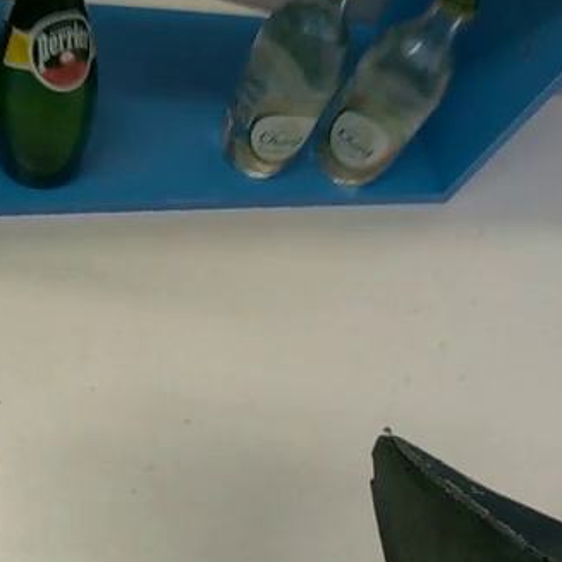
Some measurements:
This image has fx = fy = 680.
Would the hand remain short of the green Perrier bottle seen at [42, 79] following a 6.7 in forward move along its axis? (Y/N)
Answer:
Y.
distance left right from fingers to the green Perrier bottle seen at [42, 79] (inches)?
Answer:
3.6 in to the left.
